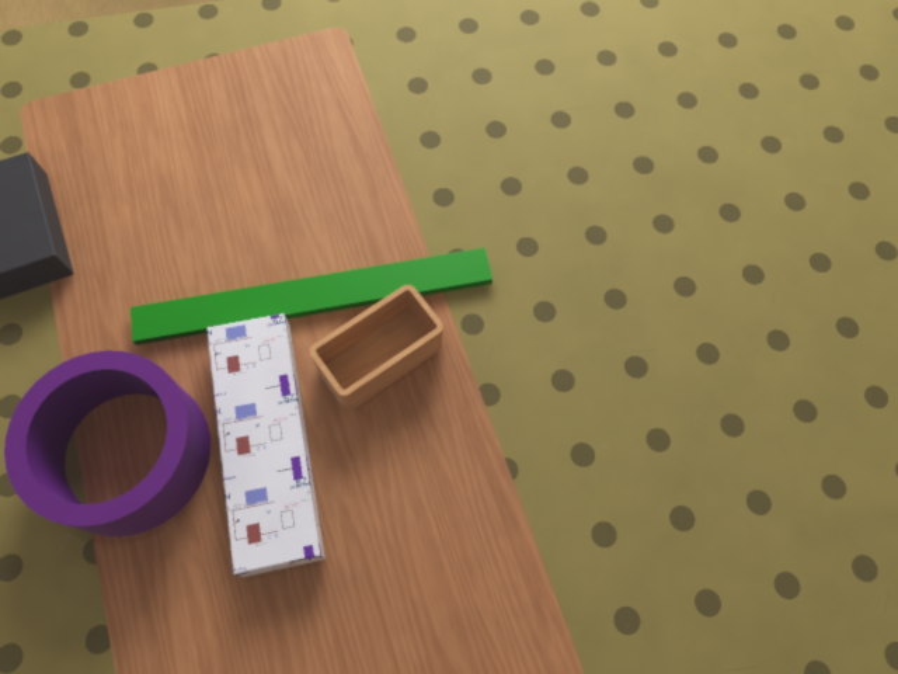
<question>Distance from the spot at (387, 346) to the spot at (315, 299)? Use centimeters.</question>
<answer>Around 5.7 cm.</answer>
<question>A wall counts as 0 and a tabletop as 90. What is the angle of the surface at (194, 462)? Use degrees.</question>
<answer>Around 0 deg.</answer>
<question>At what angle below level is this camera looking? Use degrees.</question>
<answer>Around 69 deg.</answer>
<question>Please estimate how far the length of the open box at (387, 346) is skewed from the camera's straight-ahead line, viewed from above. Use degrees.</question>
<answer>Around 50 deg.</answer>
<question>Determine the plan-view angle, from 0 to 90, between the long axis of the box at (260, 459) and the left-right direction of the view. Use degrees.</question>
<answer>Around 78 deg.</answer>
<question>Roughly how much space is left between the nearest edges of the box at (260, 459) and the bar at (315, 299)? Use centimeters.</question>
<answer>Around 0.5 cm.</answer>
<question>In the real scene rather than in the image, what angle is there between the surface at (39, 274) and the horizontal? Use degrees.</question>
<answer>Around 90 deg.</answer>
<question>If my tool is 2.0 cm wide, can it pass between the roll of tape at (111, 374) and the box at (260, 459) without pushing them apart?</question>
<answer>No.</answer>
